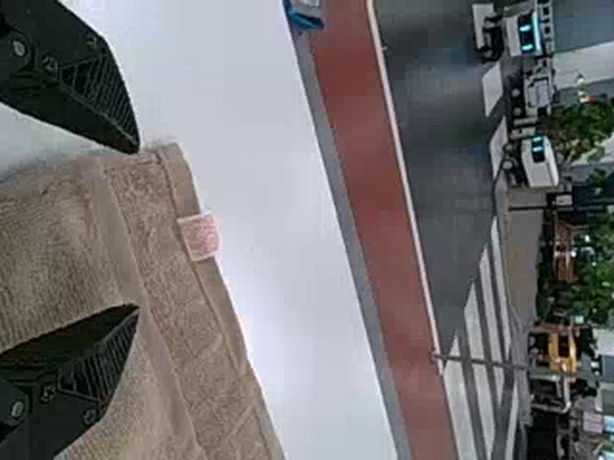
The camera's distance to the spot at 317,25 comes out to 1.86 meters.
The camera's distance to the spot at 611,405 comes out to 9.73 meters.
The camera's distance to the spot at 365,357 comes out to 0.44 meters.
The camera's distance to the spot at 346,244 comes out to 2.16 meters.
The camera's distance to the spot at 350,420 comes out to 0.41 meters.
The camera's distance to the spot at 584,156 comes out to 7.70 meters.
